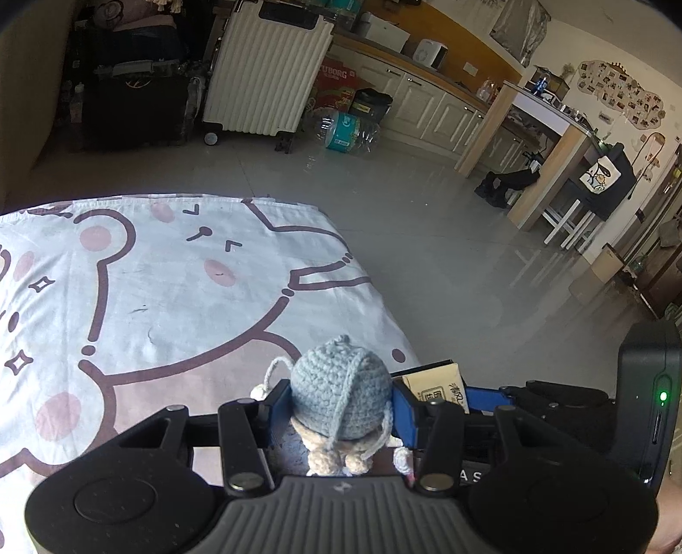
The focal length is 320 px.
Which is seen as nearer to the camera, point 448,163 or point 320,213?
point 320,213

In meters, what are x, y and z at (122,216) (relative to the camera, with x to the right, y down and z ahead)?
(-0.290, -0.089, 0.356)

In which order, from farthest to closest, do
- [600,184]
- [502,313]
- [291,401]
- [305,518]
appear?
[600,184]
[502,313]
[291,401]
[305,518]

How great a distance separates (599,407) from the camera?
15.1 centimetres

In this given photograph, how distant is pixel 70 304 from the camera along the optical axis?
246mm

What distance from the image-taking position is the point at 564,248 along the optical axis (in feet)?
6.36

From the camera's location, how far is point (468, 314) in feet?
2.69

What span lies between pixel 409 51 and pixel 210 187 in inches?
72.11

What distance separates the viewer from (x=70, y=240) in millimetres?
298

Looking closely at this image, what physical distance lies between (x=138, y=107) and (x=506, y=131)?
2515 mm

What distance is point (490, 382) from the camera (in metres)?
0.66

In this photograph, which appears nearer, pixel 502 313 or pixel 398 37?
pixel 502 313

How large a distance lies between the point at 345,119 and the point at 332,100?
0.21 meters

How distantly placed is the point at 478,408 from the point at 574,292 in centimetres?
163.9

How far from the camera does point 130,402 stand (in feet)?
0.69

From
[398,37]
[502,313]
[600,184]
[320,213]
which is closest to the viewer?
[320,213]

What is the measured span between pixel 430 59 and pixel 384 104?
78.8 cm

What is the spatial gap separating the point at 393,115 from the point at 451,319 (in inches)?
57.97

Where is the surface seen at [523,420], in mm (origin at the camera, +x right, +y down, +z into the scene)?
(55, 41, 78)

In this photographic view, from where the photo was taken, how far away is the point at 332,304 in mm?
389

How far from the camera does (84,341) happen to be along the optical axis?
0.749ft

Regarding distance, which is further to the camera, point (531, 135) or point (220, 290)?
point (531, 135)

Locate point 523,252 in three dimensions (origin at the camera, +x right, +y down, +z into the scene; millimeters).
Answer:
(903, -143, 1417)
